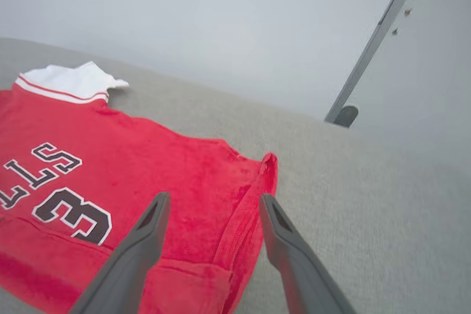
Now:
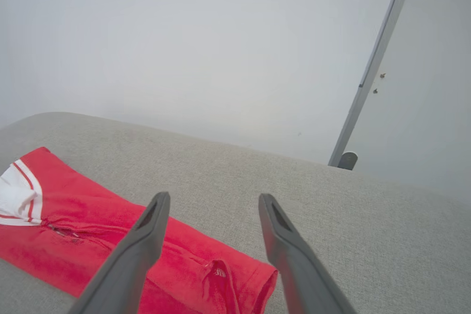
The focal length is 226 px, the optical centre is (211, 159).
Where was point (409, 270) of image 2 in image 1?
[406, 260]
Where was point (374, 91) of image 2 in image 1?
[394, 32]
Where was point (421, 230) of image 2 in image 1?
[424, 209]
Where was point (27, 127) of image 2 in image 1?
out of view
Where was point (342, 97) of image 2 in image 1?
[357, 36]
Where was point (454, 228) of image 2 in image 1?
[459, 208]
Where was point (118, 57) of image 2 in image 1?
out of view
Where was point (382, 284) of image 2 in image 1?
[374, 277]
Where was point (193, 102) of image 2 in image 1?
[174, 30]
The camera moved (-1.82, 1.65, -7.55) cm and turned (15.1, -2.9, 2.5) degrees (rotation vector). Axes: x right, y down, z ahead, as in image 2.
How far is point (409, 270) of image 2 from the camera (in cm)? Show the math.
Same point in image 1: (406, 260)
Lens distortion: too large to triangulate
Depth by eye: about 25.4 cm
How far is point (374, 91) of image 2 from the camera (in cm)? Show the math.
Same point in image 1: (394, 32)
Lens distortion: too large to triangulate
Depth by eye: about 58.0 cm
